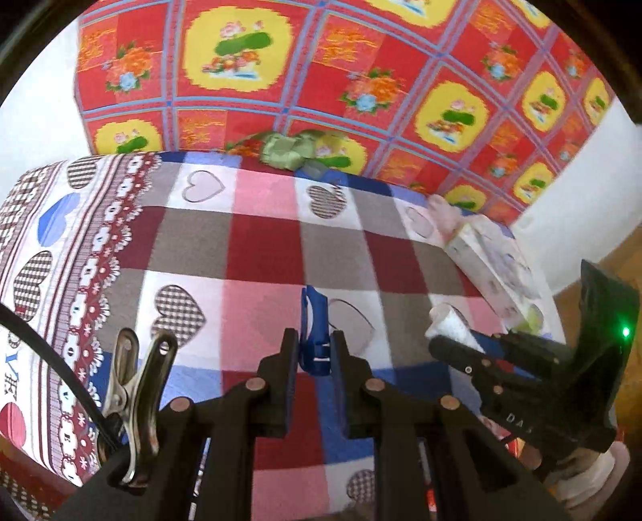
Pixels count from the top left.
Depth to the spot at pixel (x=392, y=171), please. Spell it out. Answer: thirty-five centimetres
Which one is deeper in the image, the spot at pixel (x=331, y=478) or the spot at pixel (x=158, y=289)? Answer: the spot at pixel (x=158, y=289)
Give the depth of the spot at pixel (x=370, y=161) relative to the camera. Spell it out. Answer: thirty-three centimetres
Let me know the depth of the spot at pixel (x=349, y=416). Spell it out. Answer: seven centimetres
